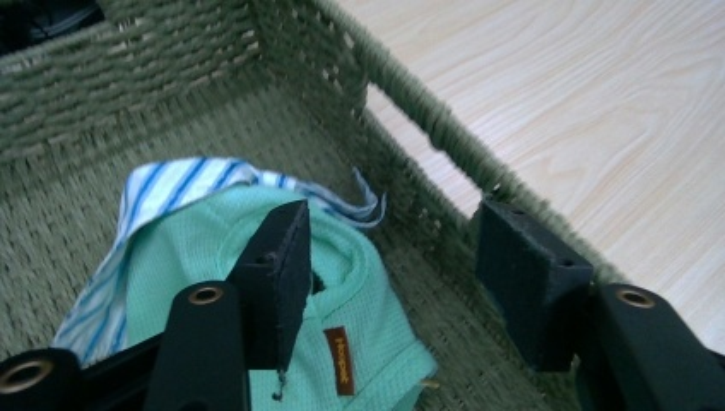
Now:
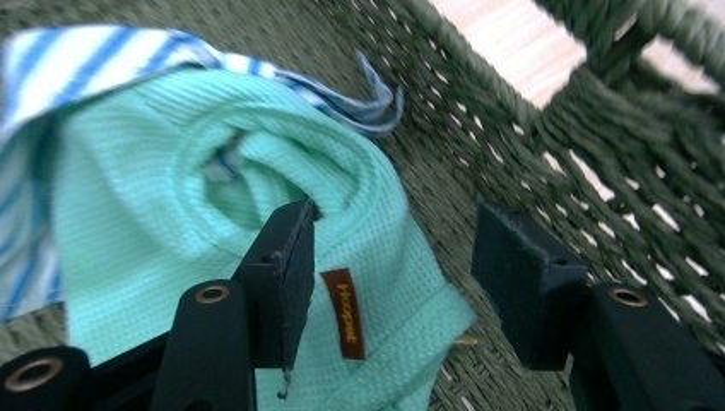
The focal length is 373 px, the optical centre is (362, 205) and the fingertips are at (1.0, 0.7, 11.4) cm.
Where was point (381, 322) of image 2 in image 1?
[367, 368]
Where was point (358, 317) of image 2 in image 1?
[349, 364]
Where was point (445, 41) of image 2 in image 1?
[410, 172]
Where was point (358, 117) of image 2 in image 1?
[353, 216]
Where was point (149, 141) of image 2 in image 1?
[209, 233]
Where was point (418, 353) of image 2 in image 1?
[393, 391]
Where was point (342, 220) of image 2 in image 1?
[340, 290]
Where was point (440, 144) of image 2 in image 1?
[413, 234]
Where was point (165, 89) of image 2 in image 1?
[224, 200]
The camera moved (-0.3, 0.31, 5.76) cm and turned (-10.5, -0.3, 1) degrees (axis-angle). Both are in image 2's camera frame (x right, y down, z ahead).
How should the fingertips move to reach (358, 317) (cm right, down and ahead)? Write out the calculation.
Match in image 1: (349, 364)
Lens distortion: small
Without the rotation = (349, 364) rotated by (10.5, 0.3, -1) degrees = (354, 288)
Shift in y = 288 - 317 = -29 px
Pixels from centre = 288 - 205 = 83 px
Depth = (focal length * move down - pixels from centre * move ahead) / shift = (373 * 0.31 - 83 * 5.76) / (-29) = (115.63 - 478.08) / (-29) = -362.45 / (-29) = 12.5 cm
Right of the camera = (x - centre x) * depth / focal length = (358 - 362) * 12.5 / 373 = -0.1 cm
Down from the camera = (y - centre y) * depth / focal length = (317 - 205) * 12.5 / 373 = 3.8 cm
Offset = (right, down, depth) - fingertips = (-0.1, 3.8, 12.5) - (1.0, 0.7, 11.4) = (-1.1, 3.1, 1.1) cm
Between the fingers? no
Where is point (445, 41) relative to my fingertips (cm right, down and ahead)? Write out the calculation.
Match in image 1: (410, 172)
Lens distortion: small
Without the rotation = (410, 172) rotated by (10.5, 0.3, -1) degrees = (412, 100)
Shift in y = 100 - 41 = 59 px
Pixels from centre = 100 - 205 = -105 px
Depth = (focal length * move down - pixels from centre * move ahead) / shift = (373 * 0.31 - (-105) * 5.76) / 59 = (115.63 - (-604.8)) / 59 = 720.43 / 59 = 12.2 cm
Right of the camera = (x - centre x) * depth / focal length = (445 - 362) * 12.2 / 373 = 2.7 cm
Down from the camera = (y - centre y) * depth / focal length = (41 - 205) * 12.2 / 373 = -5.4 cm
Offset = (right, down, depth) - fingertips = (2.7, -5.4, 12.2) - (1.0, 0.7, 11.4) = (1.7, -6.1, 0.8) cm
Between the fingers? no
